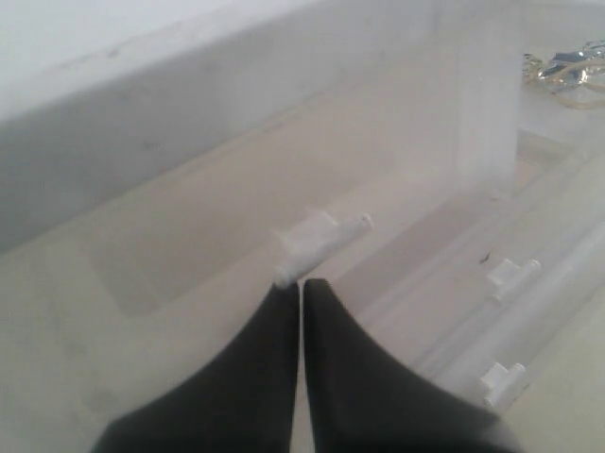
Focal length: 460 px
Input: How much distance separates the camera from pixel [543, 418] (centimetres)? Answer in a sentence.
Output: From the viewpoint of this photo, pixel [543, 418] is 26.1 cm away.
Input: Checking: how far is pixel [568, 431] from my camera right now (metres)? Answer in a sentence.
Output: The camera is separated from pixel [568, 431] by 0.253 m.
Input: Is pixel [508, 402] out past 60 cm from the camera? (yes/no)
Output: no
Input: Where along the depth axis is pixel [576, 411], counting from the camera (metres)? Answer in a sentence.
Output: The distance between the lens and pixel [576, 411] is 0.261 m.
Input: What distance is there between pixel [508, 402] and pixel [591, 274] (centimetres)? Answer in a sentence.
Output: The 3D distance between pixel [508, 402] and pixel [591, 274] comes to 12.5 cm.
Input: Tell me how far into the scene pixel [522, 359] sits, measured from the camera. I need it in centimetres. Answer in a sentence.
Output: From where the picture was taken, pixel [522, 359] is about 28.4 cm away.
